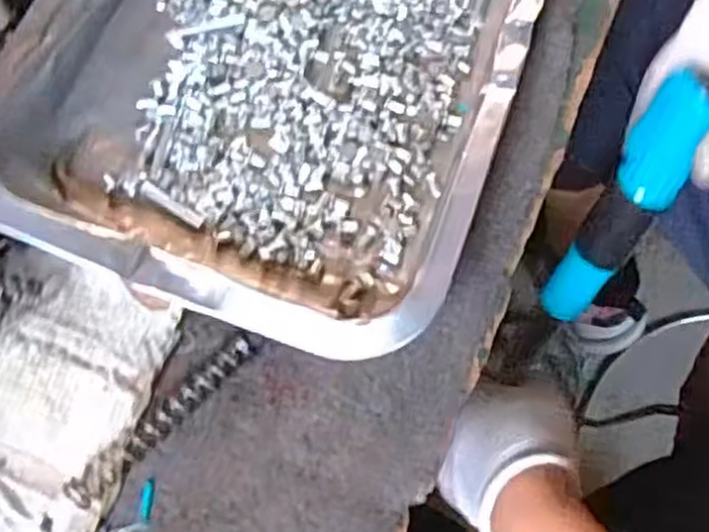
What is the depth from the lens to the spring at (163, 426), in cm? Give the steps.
Edge pixels: (244, 331), (79, 504)
Real size across the view ~ 8.4 cm
Size in the image = sqrt((244 - 79)**2 + (504 - 331)**2) = 239 px
Focal length ~ 790 px
Distance = focal length * real size / size in the image = 790 * 8.4 / 239 = 27.8 cm
